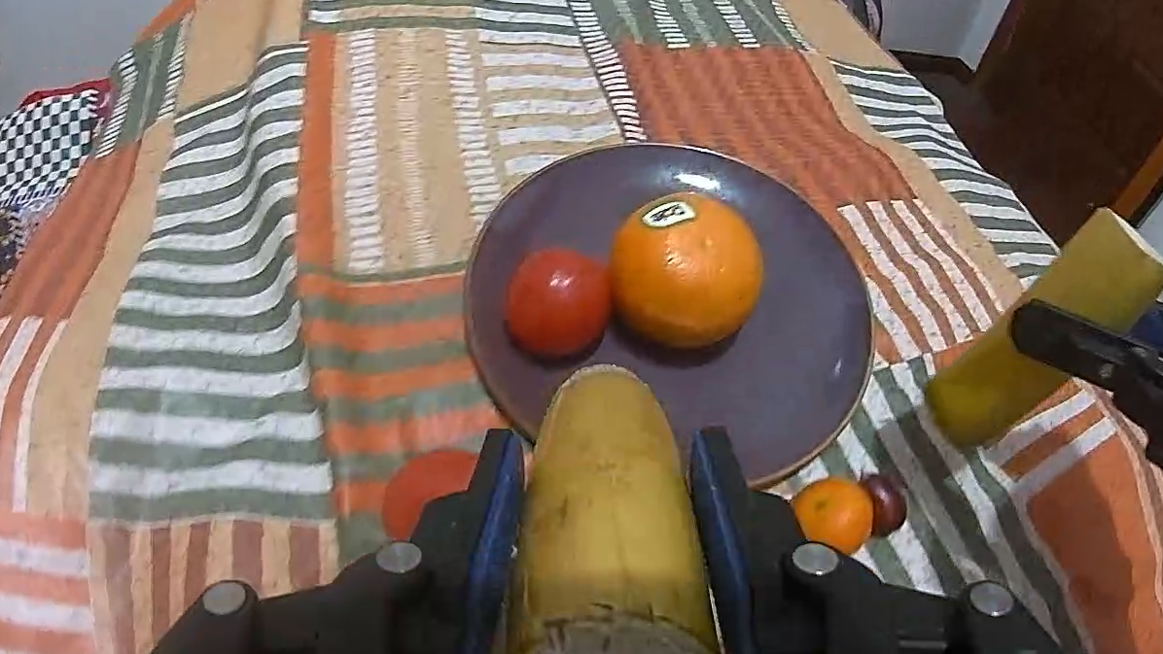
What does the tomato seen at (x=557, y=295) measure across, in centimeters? 4 cm.
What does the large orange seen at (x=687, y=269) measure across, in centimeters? 7 cm.
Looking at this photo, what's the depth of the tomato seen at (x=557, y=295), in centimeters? 24 cm.
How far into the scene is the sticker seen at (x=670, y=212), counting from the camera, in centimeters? 25 cm.
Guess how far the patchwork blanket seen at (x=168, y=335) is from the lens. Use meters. 0.23 m.
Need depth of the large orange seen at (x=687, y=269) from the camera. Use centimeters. 24 cm.
